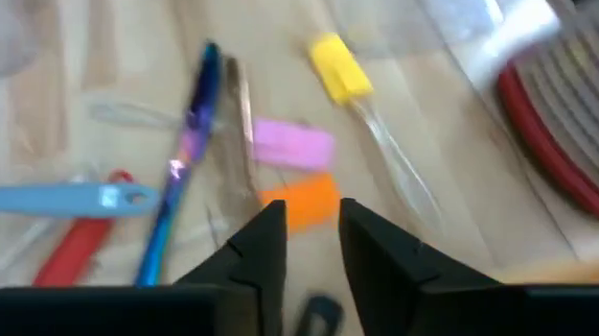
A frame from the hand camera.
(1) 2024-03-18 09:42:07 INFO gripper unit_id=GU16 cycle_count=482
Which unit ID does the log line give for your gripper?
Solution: The log line gives the unit ID as GU16.
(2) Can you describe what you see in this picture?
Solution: A blurry view from above shows a dark gripper over a pale wooden-looking surface with a pink block, an orange block, a yellow-headed brush-like tool and several long, thin items in blue, red and metallic colours.
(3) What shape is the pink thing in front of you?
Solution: It is roughly rectangular.
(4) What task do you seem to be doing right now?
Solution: I seem to be reaching down toward small items scattered on a surface, perhaps to pick one up.
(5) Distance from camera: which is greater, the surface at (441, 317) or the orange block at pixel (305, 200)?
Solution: the orange block at pixel (305, 200)
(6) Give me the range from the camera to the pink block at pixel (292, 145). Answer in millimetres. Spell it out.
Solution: two hundred fifty-seven millimetres
